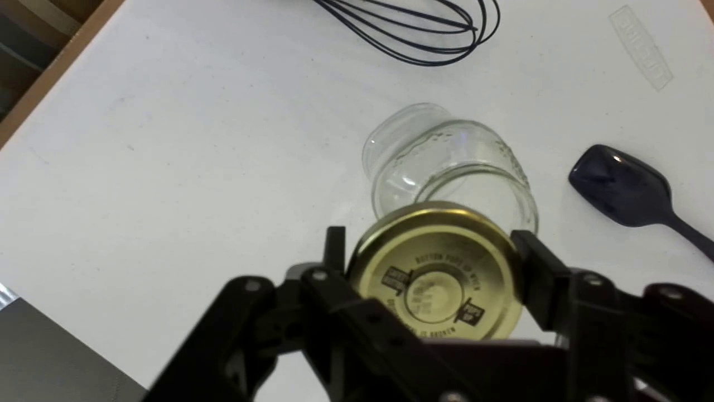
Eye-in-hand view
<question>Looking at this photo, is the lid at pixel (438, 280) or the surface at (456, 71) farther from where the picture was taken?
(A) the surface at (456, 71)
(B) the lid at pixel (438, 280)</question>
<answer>(A) the surface at (456, 71)</answer>
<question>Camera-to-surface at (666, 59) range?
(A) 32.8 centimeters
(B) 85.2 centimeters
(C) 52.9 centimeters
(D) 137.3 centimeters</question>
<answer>(A) 32.8 centimeters</answer>
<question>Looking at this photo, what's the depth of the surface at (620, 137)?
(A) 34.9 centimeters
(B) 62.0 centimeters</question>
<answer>(A) 34.9 centimeters</answer>
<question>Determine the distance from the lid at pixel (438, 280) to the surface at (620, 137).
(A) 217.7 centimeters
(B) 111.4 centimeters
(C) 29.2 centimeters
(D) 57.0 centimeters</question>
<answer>(C) 29.2 centimeters</answer>
